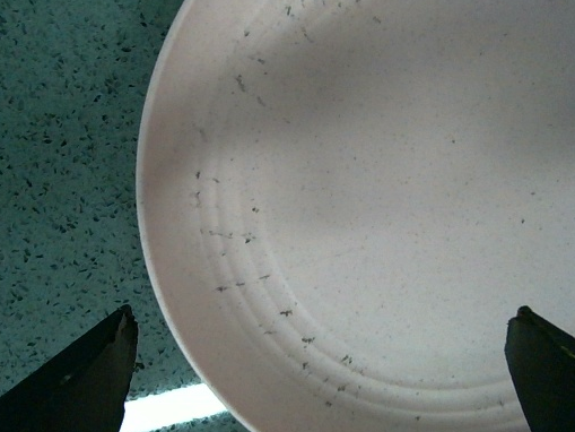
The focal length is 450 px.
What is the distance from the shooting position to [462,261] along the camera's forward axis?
16.9cm

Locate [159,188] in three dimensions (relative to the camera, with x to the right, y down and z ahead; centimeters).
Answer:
(-4.2, -0.9, 14.9)

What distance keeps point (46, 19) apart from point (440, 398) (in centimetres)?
20.4

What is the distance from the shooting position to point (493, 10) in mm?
160

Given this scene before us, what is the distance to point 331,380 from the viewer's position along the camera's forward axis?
0.568ft

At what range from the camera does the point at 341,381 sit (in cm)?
17.4

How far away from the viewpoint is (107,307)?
17.5 centimetres

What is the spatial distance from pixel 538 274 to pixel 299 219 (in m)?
0.092

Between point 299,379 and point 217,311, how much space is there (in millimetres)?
42

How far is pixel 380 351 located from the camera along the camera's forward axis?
17.4 cm

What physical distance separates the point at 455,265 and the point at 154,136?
117mm

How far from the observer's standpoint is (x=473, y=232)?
168 millimetres

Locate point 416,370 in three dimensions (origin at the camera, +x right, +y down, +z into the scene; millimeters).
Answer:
(50, 60, 174)

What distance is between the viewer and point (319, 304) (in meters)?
0.172

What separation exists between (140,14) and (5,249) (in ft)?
0.337

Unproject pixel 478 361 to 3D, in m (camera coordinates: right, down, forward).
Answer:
(0.074, 0.056, 0.174)

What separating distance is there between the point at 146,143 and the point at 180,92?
21 millimetres

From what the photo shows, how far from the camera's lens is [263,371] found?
16.5cm
